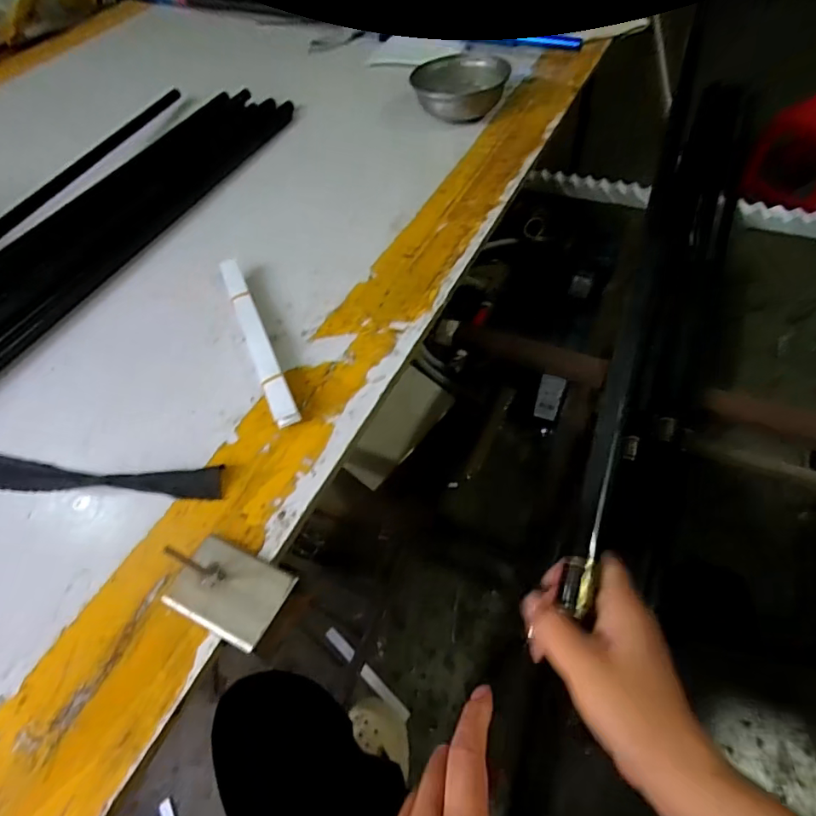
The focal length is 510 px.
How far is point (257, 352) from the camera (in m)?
0.504
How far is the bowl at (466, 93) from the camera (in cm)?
77.2
